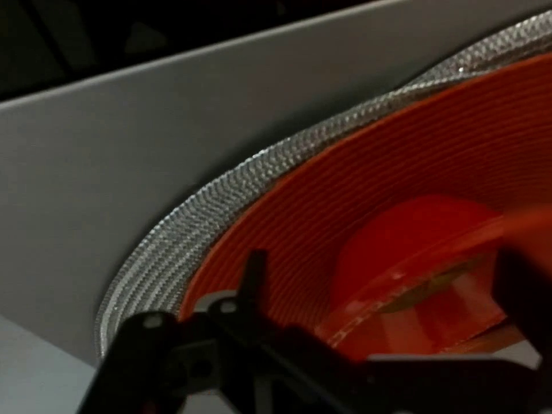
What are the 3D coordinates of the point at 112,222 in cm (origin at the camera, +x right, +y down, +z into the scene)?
(-6.8, 0.7, 18.1)

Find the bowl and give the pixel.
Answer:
(406, 246)

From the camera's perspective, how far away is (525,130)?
189 millimetres

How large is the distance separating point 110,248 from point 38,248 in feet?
0.088

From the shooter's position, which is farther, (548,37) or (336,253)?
(336,253)

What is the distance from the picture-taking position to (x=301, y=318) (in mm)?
255

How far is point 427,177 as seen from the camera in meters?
0.195

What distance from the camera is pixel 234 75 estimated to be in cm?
14.4

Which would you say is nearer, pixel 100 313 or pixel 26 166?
pixel 26 166

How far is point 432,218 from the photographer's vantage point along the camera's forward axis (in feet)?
0.611

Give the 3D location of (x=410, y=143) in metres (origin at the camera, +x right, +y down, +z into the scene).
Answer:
(0.058, -0.027, 0.178)

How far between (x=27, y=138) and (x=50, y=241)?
54 mm

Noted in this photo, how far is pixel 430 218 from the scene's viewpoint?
187mm

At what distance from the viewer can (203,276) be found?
201 millimetres

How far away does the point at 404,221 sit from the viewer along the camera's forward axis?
7.57 inches

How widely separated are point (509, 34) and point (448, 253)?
90mm

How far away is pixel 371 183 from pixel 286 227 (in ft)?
0.142

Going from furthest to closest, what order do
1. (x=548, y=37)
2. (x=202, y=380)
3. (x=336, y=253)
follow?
(x=336, y=253), (x=548, y=37), (x=202, y=380)
